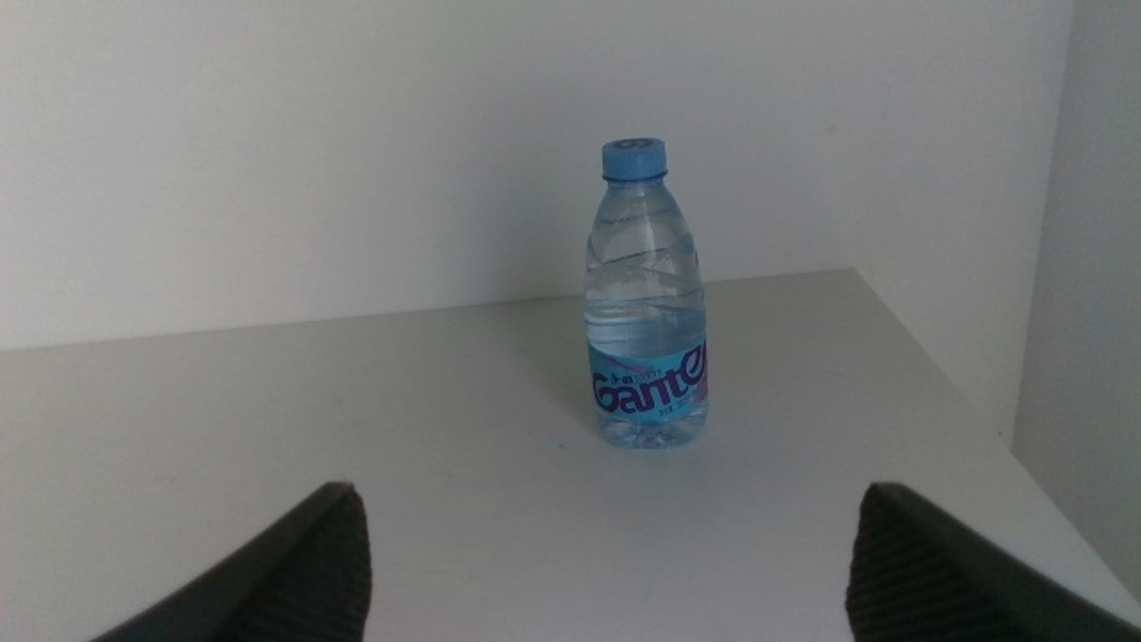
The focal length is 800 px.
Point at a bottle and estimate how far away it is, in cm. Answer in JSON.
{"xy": [644, 279], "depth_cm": 40.2}
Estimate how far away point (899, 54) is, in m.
0.57
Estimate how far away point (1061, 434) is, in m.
0.63
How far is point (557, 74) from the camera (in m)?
0.57
